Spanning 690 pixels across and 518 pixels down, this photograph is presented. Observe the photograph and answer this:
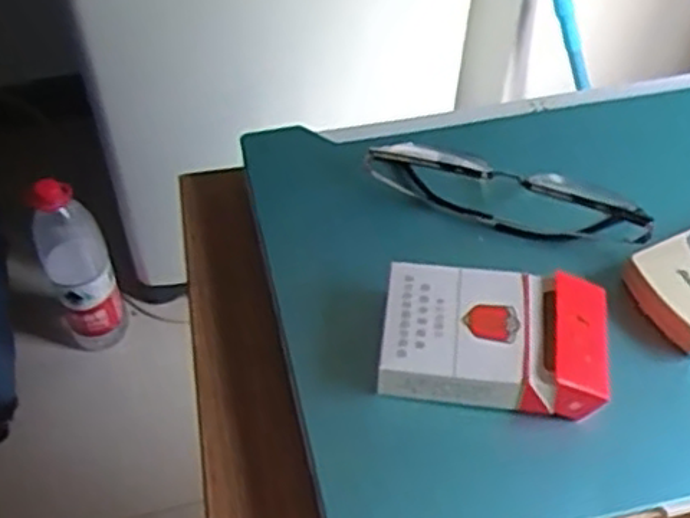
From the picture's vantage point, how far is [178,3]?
1258mm

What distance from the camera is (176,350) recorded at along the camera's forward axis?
51.88 inches

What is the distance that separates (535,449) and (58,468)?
0.989 meters

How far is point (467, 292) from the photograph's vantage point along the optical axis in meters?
0.384

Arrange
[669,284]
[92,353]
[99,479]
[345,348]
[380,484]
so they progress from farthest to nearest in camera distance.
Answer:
[92,353] → [99,479] → [345,348] → [669,284] → [380,484]

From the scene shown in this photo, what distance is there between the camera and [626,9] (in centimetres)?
127.9

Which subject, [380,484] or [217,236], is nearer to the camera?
[380,484]

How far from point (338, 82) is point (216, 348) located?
940mm

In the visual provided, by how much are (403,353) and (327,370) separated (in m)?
0.092

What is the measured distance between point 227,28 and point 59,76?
1.248ft

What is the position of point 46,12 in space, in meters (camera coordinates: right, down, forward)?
(-0.476, -0.394, 1.339)

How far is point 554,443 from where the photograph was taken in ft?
1.211

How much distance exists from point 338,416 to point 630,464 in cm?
12.5

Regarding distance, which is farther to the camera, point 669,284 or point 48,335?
point 48,335

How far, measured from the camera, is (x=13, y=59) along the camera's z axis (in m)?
1.465

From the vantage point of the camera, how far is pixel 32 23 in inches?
54.08

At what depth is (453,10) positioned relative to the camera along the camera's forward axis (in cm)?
114.5

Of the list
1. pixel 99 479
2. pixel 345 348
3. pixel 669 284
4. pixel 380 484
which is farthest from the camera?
pixel 99 479

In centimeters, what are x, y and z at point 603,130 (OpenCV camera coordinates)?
(15.4, -7.7, 51.6)

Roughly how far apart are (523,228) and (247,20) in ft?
3.012

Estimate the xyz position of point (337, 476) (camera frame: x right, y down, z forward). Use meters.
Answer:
(-0.003, 0.092, 0.361)

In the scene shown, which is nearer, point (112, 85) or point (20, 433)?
point (20, 433)

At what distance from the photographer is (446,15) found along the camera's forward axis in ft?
3.800
